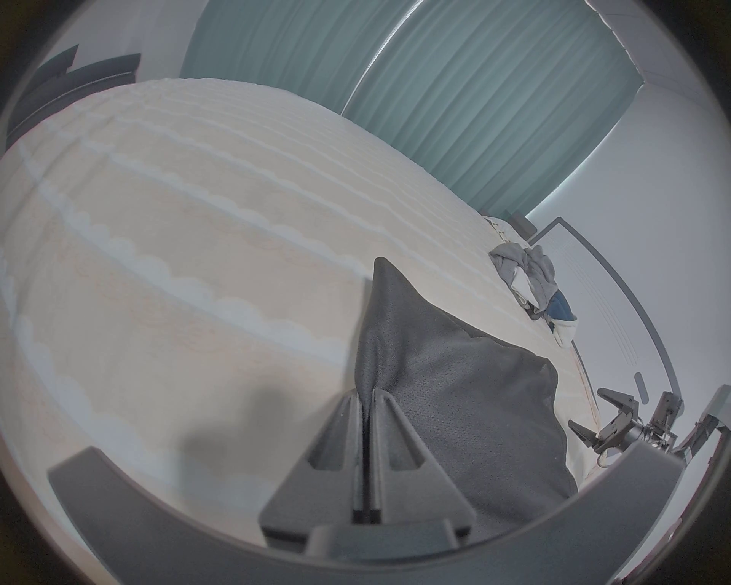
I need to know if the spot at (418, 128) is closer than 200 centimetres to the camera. yep
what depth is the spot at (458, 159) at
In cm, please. About 121.0 centimetres.
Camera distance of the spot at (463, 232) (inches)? 19.0 inches from the camera.
